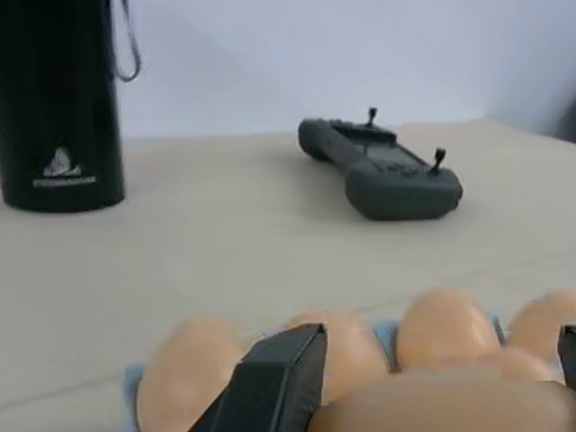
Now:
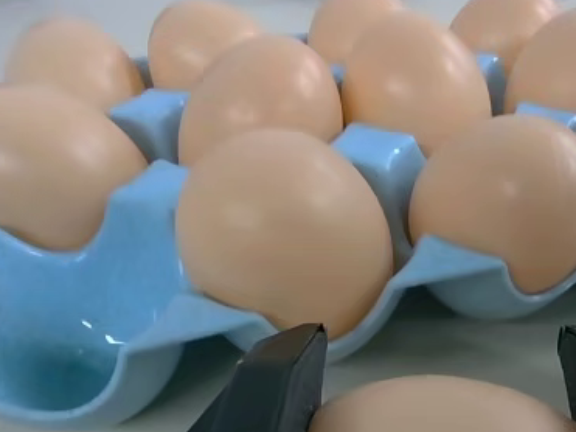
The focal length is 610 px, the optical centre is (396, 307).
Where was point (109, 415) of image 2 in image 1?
out of view
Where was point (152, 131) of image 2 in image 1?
out of view
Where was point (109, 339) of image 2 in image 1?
out of view
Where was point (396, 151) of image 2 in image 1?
out of view
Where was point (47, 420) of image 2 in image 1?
out of view
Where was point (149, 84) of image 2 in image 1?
hidden
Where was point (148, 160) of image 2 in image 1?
out of view
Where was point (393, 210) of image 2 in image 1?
out of view
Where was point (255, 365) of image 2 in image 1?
on the gripper
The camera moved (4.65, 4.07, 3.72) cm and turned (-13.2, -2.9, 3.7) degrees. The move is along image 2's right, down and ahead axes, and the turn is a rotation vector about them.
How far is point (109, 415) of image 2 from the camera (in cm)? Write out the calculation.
In image 1: out of view, so can't triangulate
Depth by eye ~ 11.2 cm
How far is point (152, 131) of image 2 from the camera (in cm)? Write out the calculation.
In image 1: out of view, so can't triangulate
Depth by eye ~ 15.3 cm
